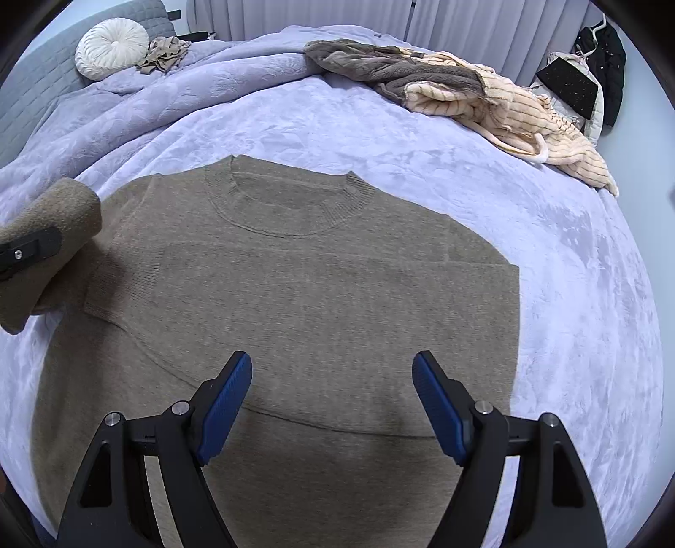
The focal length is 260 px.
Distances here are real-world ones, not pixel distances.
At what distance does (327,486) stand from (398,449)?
52 mm

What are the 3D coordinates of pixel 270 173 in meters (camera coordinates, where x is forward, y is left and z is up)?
(0.250, 0.064, 0.122)

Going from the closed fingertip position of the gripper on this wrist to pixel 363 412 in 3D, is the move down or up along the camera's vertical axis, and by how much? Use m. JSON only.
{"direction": "down", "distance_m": 0.045}

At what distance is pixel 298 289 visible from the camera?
19.7 centimetres

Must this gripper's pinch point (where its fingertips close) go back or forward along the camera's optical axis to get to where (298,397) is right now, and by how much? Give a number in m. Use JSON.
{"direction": "forward", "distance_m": 0.031}

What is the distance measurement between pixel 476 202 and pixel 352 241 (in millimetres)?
160

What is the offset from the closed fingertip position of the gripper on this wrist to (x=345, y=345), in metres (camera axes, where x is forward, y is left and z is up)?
(0.050, -0.009, -0.003)

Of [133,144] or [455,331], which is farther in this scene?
[133,144]

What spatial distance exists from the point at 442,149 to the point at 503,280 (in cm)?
19.2

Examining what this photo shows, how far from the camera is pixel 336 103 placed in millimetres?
349

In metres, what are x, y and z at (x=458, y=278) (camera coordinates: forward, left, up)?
(0.202, -0.108, 0.008)

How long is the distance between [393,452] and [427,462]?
0.026 m

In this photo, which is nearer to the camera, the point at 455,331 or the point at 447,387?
the point at 447,387

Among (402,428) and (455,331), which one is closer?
(402,428)

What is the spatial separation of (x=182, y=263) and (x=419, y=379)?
0.665ft

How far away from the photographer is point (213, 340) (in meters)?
0.175

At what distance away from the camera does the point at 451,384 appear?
8.5cm

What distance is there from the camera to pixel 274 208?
23.2 cm

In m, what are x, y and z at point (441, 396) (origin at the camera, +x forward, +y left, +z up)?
(0.081, -0.039, -0.038)

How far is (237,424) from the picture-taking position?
14.8 centimetres

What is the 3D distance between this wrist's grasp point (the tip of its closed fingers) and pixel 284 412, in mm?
60

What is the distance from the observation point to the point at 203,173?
0.245m

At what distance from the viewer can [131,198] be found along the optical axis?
0.226 m

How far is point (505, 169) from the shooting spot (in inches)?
10.86

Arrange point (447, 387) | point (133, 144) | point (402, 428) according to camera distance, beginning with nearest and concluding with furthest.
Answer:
point (447, 387)
point (402, 428)
point (133, 144)

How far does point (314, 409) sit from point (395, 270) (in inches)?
4.85

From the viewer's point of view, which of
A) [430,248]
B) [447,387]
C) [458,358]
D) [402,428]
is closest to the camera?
[447,387]
